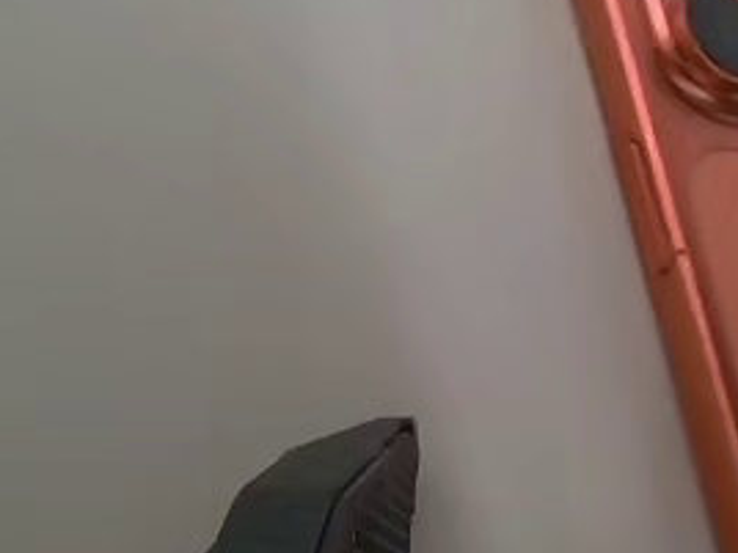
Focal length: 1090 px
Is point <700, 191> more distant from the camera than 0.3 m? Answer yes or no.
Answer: No.
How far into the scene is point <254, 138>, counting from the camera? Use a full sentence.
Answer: From where the picture was taken, point <254, 138> is about 0.117 m away.
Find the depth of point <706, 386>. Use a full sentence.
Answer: Measured from the camera, point <706, 386> is 0.124 m away.
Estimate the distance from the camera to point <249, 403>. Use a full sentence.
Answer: Point <249, 403> is at a depth of 0.103 m.
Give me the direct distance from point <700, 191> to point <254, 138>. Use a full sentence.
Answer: Measured point to point, point <700, 191> and point <254, 138> are 0.055 m apart.
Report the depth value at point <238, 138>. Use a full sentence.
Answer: The picture puts point <238, 138> at a depth of 0.116 m.
